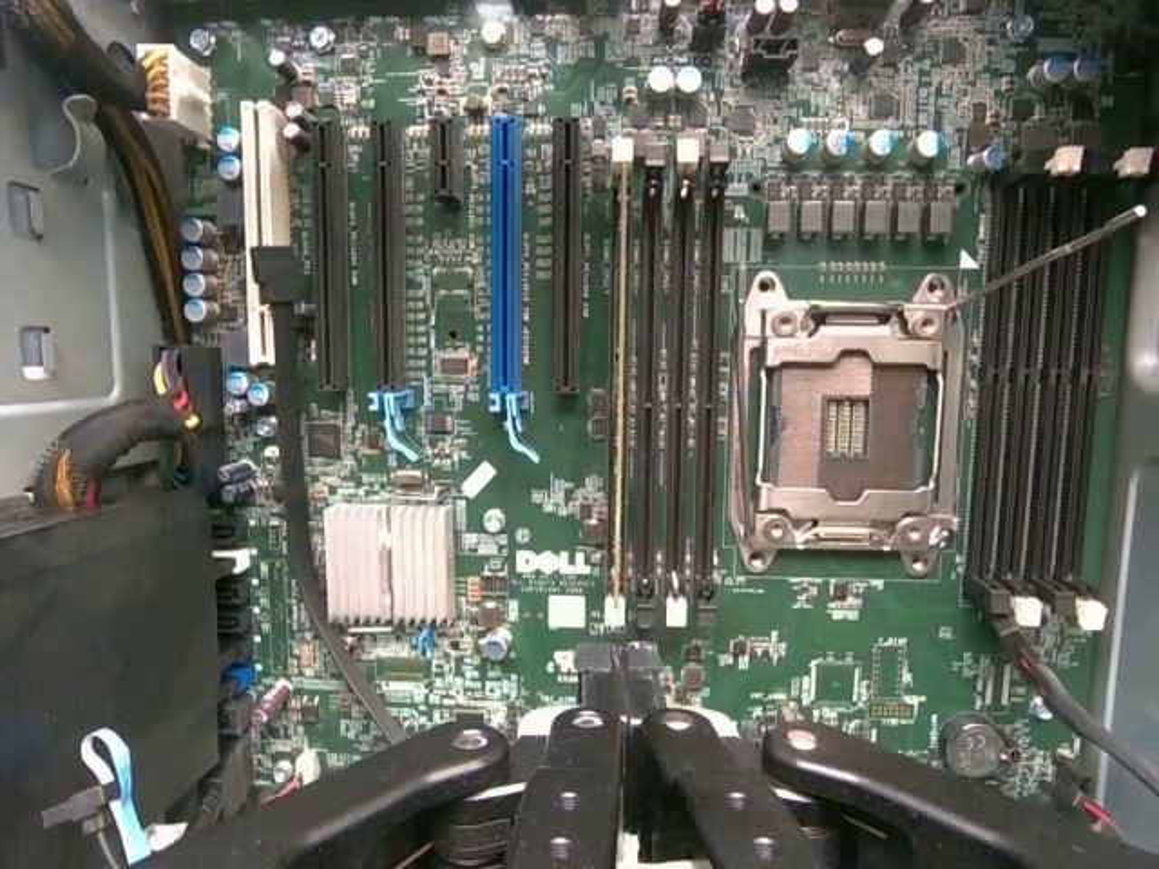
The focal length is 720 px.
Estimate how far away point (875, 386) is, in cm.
24.1
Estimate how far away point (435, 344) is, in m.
0.252
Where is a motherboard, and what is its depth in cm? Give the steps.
Pixel: (658, 379)
Edges: (229, 397), (1114, 397)
Size in the image = 1114 − 229 = 885 px
True size ≈ 30.7 cm
Depth = focal length × true size ÷ size in the image = 720 × 30.7 ÷ 885 = 25.0 cm
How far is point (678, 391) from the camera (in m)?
0.246
